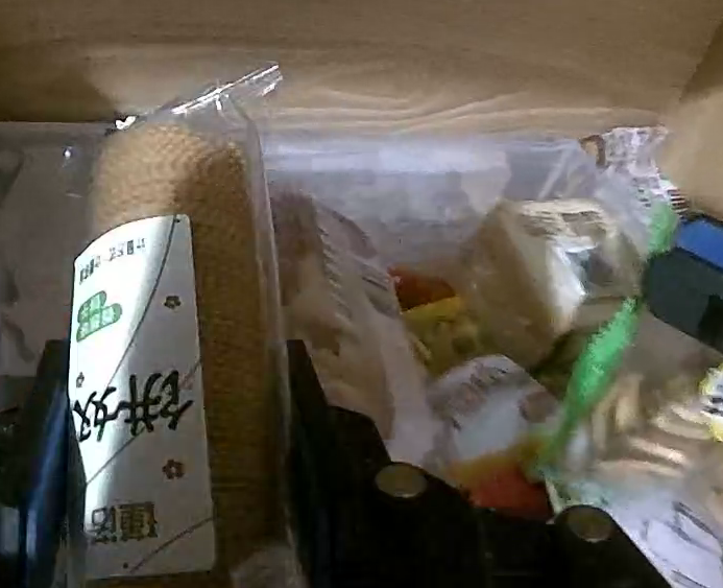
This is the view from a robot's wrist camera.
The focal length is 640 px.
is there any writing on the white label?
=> yes, dark characters
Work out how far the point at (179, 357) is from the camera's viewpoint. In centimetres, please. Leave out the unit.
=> 9.2
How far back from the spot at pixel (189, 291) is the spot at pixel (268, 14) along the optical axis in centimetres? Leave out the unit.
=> 14.8
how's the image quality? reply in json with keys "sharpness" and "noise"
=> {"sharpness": "soft", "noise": "grainy"}
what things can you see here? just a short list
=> tan roll in clear wrap, assorted packages, green strip, black gripper
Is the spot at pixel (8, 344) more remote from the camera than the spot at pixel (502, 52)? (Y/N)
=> N
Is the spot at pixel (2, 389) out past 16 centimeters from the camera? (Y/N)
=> N
